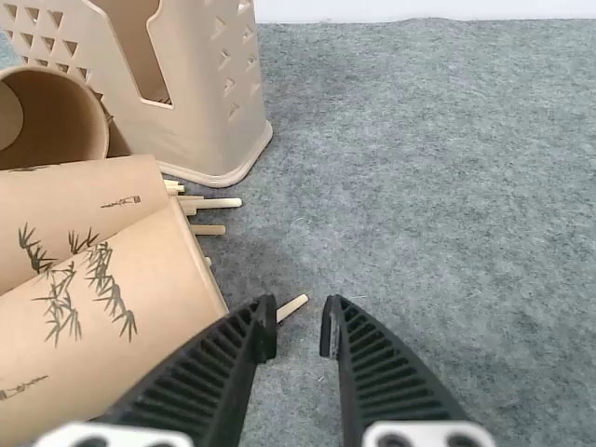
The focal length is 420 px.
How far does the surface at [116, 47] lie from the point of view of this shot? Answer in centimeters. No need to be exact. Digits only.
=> 20
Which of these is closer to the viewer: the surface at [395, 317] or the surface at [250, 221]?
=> surface at [395, 317]
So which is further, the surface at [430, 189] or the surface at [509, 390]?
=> surface at [430, 189]
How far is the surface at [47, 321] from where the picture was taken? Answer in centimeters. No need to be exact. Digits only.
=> 14
